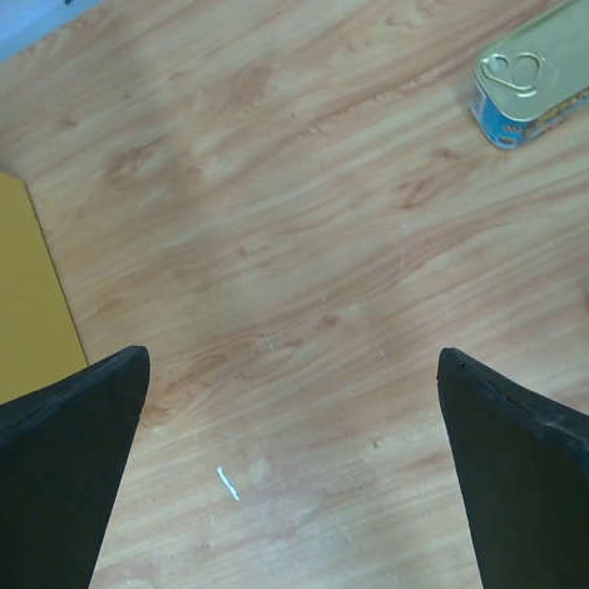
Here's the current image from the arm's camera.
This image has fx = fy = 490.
Prompt: What depth does the camera see the can at (562, 63) at in cm? Round it.
Response: 28 centimeters

Prompt: Determine the left-right offset of the can at (562, 63) from the fingertips. Measure in cm. Round it.
Response: 15 centimeters to the right

